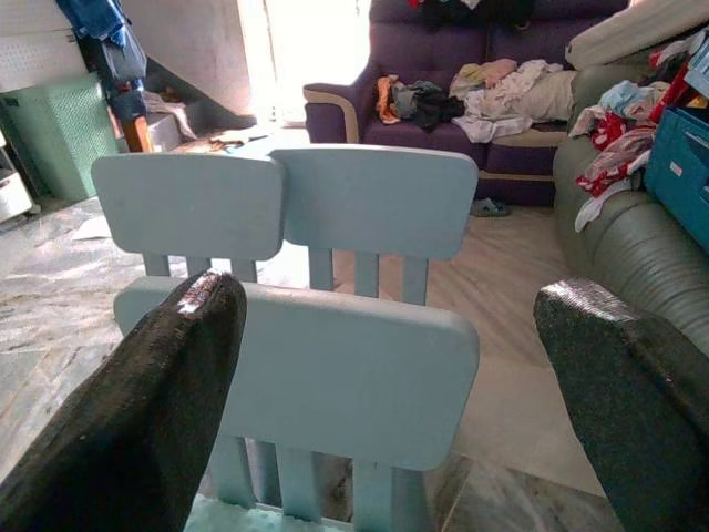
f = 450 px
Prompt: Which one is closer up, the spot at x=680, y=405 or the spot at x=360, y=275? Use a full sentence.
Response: Out of the spot at x=680, y=405 and the spot at x=360, y=275, closest to the camera is the spot at x=680, y=405.

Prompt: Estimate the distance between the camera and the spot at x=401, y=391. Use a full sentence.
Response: The depth of the spot at x=401, y=391 is 41.4cm.

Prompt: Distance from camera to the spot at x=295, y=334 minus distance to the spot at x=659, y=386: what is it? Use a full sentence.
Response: With the spot at x=659, y=386 set to zero depth, the spot at x=295, y=334 sits at 34.8cm.

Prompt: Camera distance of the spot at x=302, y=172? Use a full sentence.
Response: The camera is separated from the spot at x=302, y=172 by 77.4cm.

